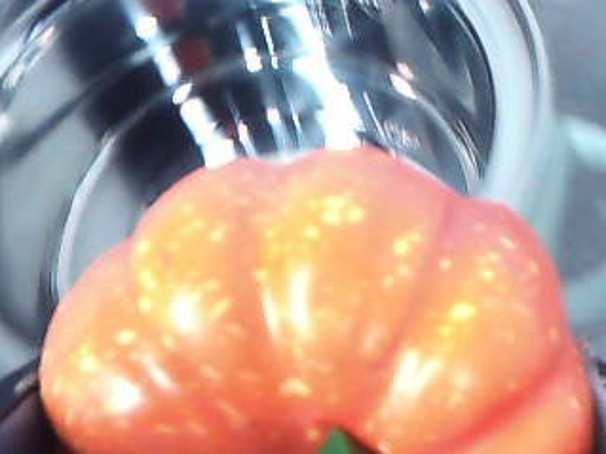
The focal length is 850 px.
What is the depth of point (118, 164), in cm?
41.6
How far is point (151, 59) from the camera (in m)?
0.405
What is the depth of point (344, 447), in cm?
10.5
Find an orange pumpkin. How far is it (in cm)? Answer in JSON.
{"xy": [291, 301], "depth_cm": 10.8}
